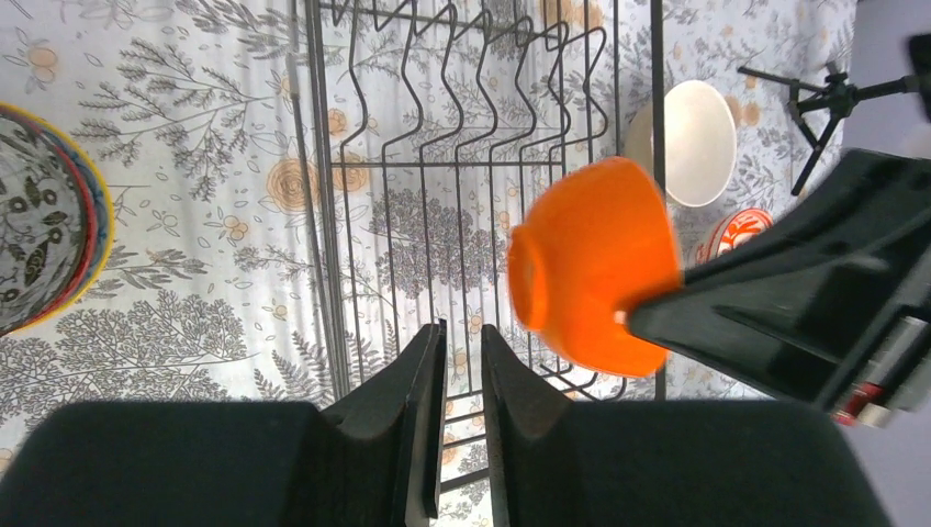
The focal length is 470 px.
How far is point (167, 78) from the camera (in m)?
0.31
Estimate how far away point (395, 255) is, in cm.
38.5
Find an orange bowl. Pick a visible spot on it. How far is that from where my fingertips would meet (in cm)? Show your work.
Where the fingertips would meet: pixel (460, 328), depth ~ 14.9 cm
Orange bowl: pixel (593, 260), depth ~ 20.6 cm
Ahead = object depth - fingertip depth = 20.6 - 14.9 = 5.7 cm
Right of the fingertips ~ 5.7 cm
Down from the fingertips ~ -2.2 cm
Total distance = sqrt(ahead**2 + right**2 + down**2) = sqrt(5.7**2 + 5.7**2 + (-2.2)**2) = 8.4 cm
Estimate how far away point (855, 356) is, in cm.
17.7
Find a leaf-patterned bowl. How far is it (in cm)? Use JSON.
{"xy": [43, 205], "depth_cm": 25.0}
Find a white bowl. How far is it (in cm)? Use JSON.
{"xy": [699, 121], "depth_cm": 47.5}
